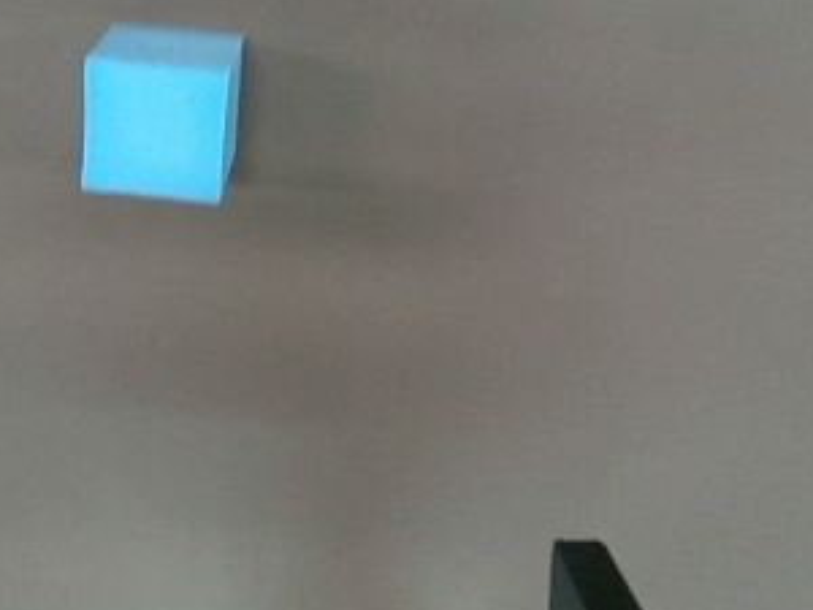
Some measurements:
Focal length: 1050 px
teleop here, will the blue block at (161, 85) fit between the pads at 10 cm open? Yep.
